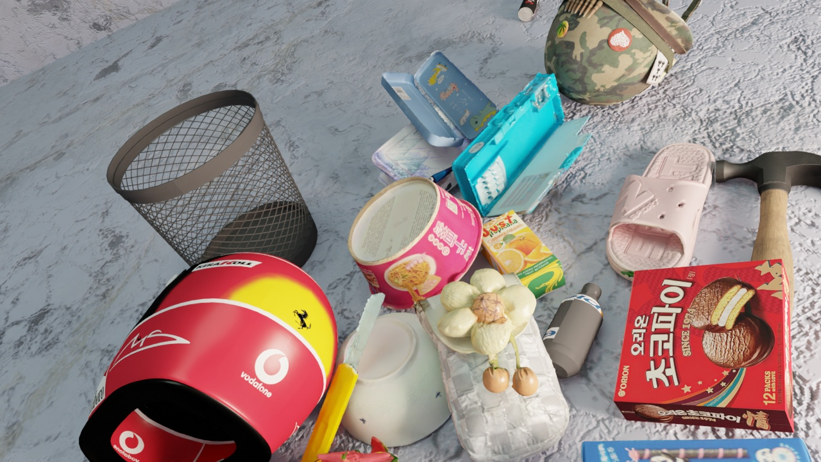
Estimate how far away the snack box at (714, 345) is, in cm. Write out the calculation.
Edges: (621, 345), (790, 345)
Physical size across the view ≈ 15.6 cm
Size in the image = 790 - 621 = 169 px
Focal length ≈ 590 px
Distance = focal length · physical size / size in the image = 590 · 15.6 / 169 = 54.5 cm
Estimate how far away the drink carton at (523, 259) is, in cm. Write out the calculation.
Edges: (487, 221), (551, 291)
Physical size across the view ≈ 11.6 cm
Size in the image = √((551 - 487)² + (291 - 221)²) = 95 px
Distance = focal length · physical size / size in the image = 590 · 11.6 / 95 = 72.0 cm
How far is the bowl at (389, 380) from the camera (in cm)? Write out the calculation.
Edges: (396, 312), (395, 447)
Physical size across the view ≈ 14.7 cm
Size in the image = √((396 - 395)² + (447 - 312)²) = 135 px
Distance = focal length · physical size / size in the image = 590 · 14.7 / 135 = 64.2 cm
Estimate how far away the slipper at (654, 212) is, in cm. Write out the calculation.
Edges: (666, 146), (630, 280)
Physical size across the view ≈ 16.4 cm
Size in the image = √((666 - 630)² + (280 - 146)²) = 139 px
Distance = focal length · physical size / size in the image = 590 · 16.4 / 139 = 69.6 cm
